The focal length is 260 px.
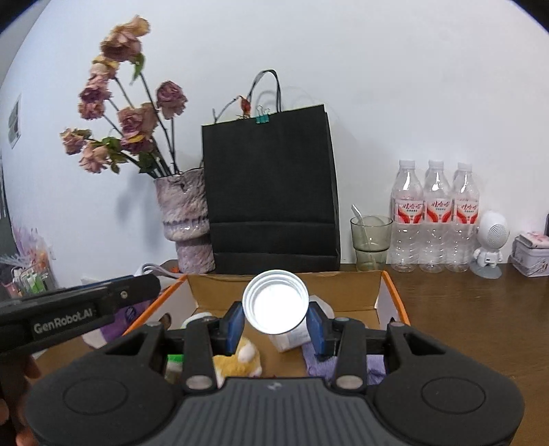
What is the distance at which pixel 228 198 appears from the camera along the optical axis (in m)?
0.48

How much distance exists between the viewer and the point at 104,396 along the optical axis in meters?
0.04

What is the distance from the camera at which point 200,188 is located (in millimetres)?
526

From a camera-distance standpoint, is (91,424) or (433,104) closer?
(91,424)

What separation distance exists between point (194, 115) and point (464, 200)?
2.057 ft

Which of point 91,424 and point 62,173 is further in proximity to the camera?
point 62,173

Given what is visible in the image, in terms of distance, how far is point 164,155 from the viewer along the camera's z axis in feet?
1.76

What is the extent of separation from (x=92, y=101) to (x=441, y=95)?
0.68 metres

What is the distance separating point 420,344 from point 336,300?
1.033ft

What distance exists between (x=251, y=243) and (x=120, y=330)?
0.29 m

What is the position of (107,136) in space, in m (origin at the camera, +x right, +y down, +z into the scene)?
(-0.554, -0.366, 0.647)

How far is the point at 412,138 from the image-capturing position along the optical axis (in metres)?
0.43

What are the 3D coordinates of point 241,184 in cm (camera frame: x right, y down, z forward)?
(-6.4, -11.6, 46.3)

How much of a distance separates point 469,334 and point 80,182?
1.24 m

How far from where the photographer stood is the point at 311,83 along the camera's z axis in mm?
445

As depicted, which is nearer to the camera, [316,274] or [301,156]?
[316,274]

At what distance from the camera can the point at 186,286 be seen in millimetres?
412

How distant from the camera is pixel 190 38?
0.46 metres

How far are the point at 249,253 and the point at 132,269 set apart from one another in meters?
0.58

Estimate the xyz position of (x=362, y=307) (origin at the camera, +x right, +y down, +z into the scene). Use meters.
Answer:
(0.136, 0.095, 0.379)

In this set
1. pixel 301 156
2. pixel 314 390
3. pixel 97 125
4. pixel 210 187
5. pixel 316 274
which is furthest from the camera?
pixel 97 125

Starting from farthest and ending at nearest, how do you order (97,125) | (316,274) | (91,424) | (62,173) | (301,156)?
(62,173) > (97,125) > (301,156) > (316,274) > (91,424)

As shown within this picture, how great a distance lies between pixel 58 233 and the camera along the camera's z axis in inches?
38.53
